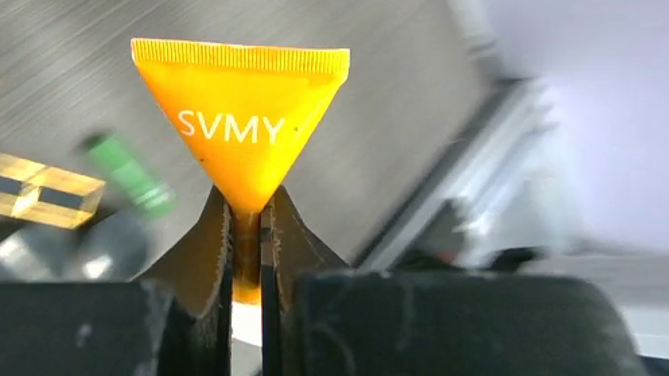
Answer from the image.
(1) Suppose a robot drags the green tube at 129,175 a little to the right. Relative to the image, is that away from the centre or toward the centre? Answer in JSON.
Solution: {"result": "toward the centre"}
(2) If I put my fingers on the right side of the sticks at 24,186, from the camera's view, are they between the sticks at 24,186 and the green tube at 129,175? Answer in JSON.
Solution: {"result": "yes"}
